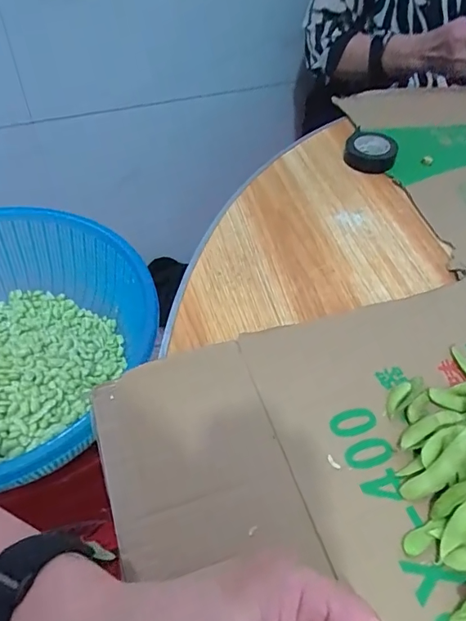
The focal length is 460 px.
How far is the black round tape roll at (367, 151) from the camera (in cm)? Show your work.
Edge pixels: (344, 151), (397, 151)
Real span: about 6.5 cm
Span in the image = 397 - 344 = 53 px
Distance = focal length * real span / span in the image = 460 * 6.5 / 53 = 56.4 cm
